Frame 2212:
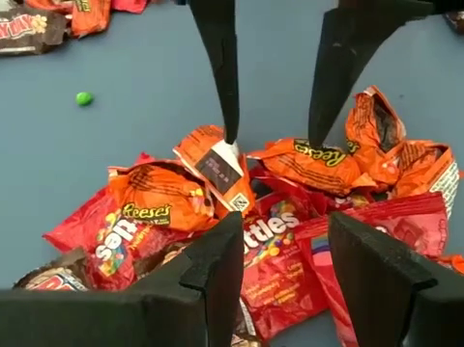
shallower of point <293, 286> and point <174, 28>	Point <293, 286>
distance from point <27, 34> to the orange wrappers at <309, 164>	12 inches
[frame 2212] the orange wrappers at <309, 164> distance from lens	7 inches
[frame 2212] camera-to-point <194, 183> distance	7 inches
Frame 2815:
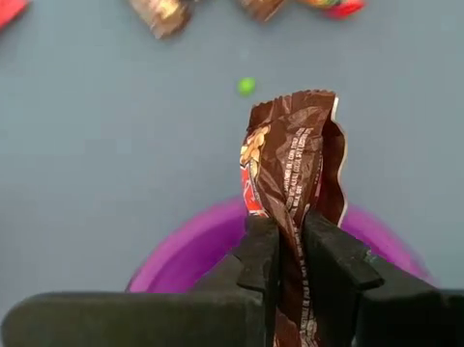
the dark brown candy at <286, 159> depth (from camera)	4 inches
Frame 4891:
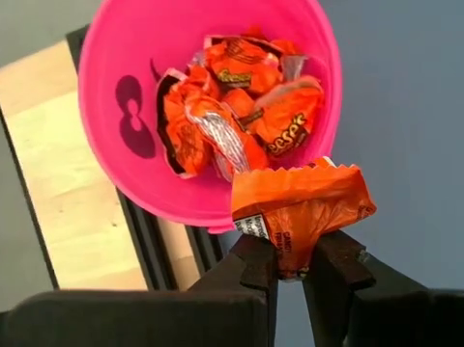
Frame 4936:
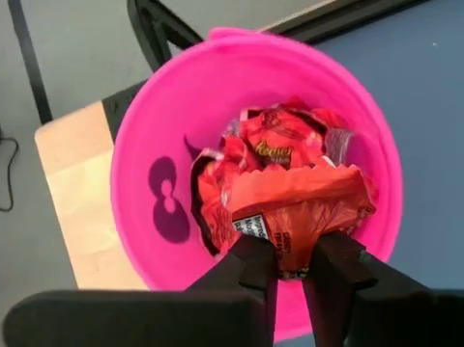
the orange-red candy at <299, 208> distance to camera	3 inches
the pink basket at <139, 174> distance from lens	7 inches
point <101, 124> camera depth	12 inches
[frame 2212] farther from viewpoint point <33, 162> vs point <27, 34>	Point <27, 34>
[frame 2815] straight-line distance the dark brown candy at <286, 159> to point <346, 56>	10 inches
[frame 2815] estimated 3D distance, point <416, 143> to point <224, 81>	8 inches
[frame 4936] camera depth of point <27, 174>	60 inches
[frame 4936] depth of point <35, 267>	61 inches
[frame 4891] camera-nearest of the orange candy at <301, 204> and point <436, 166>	The orange candy at <301, 204>
